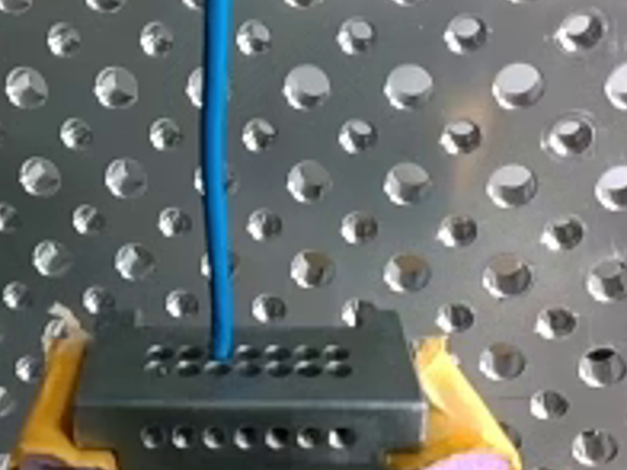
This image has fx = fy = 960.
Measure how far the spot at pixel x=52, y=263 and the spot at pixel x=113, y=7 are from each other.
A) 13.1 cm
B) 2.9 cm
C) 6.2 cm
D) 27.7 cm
C
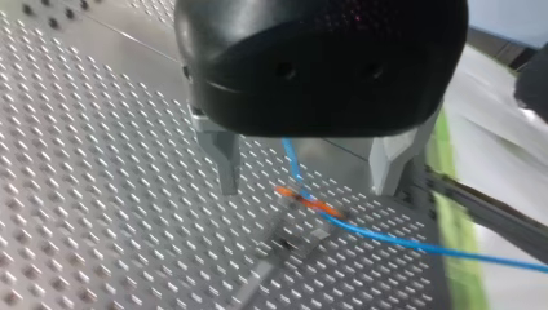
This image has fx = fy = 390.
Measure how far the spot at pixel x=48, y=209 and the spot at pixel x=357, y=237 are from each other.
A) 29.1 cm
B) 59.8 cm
A
